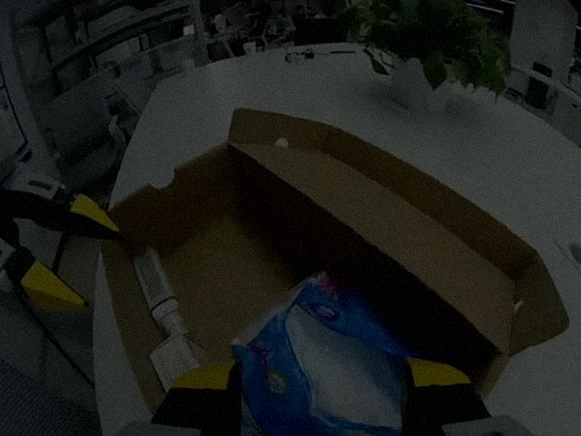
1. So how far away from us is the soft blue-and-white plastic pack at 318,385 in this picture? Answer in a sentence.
Seen from the camera, the soft blue-and-white plastic pack at 318,385 lies at a depth of 0.128 metres.
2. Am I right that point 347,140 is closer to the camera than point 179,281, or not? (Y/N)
N.
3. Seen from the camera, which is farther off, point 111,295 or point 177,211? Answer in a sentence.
Comparing point 111,295 with point 177,211, the object at greater depth is point 177,211.
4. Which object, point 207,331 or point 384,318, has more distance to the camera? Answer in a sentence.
Comparing point 384,318 and point 207,331, the more distant object is point 207,331.
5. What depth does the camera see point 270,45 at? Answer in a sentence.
Point 270,45 appears at a camera distance of 4.271 metres.
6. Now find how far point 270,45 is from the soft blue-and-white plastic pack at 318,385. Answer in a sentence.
The straight-line distance between the soft blue-and-white plastic pack at 318,385 and point 270,45 is 5.343 metres.
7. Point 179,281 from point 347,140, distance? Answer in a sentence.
The real-world distance between point 179,281 and point 347,140 is approximately 0.264 metres.
